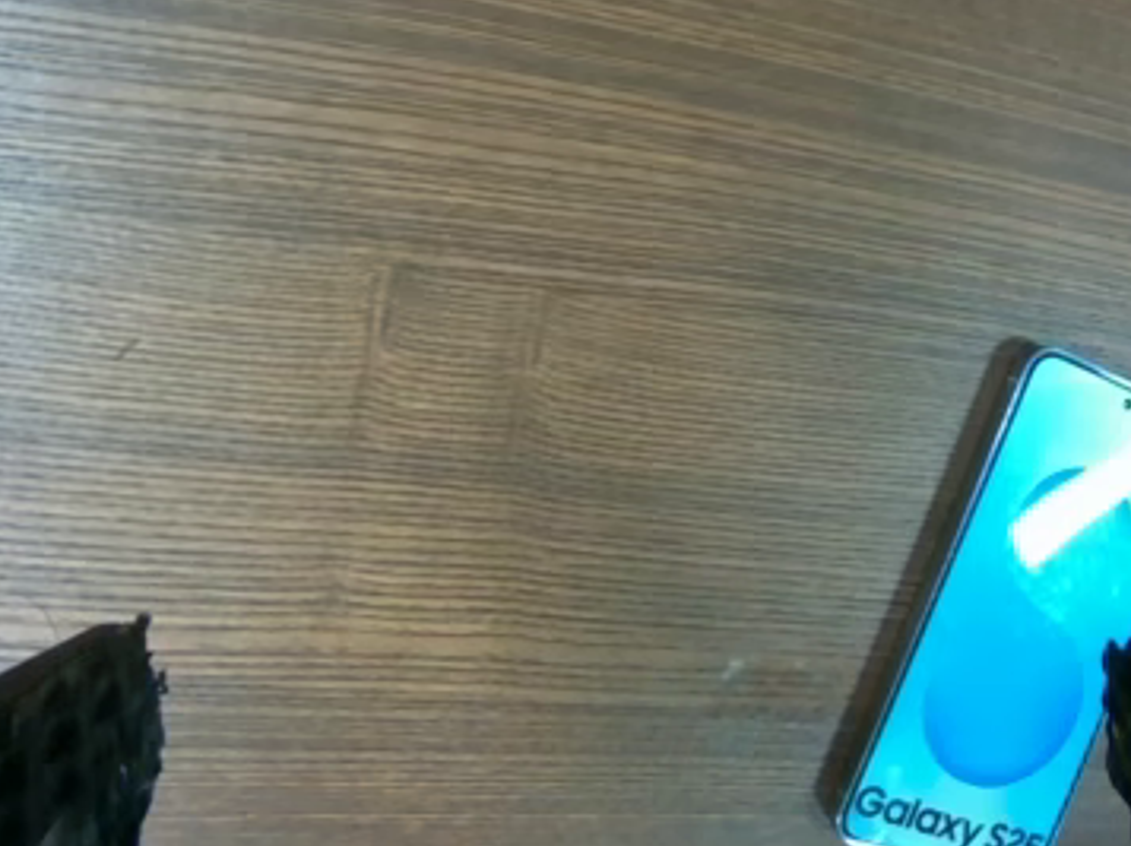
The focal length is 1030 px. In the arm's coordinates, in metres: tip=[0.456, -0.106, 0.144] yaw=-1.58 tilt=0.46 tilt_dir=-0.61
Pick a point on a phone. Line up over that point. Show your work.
Phone: at (1100, 457)
Spot straight below the gripper: (471, 413)
Error right in the picture ≈ 0.173 m
Error up in the picture ≈ -0.017 m
Picture right, in the arm's axes = (cos(yaw), sin(yaw)) = (cos(-1.58), sin(-1.58)) = (-0.009, -1.000)
Picture up, in the arm's axes = (-sin(yaw), cos(yaw)) = (1.000, -0.009)
Move = error right * picture right + error up * picture up = 0.173 * (-0.009, -1.000) + (-0.017) * (1.000, -0.009) = (-0.019, -0.173) m
New position = tip + move = (0.456, -0.106) + (-0.019, -0.173) = (0.437, -0.279) m
Distance to move = sqrt((-0.019)^2 + (-0.173)^2) = 0.174 m
Lined up before moving (within 0.02 m)? 0.174 >= 0.02, so no
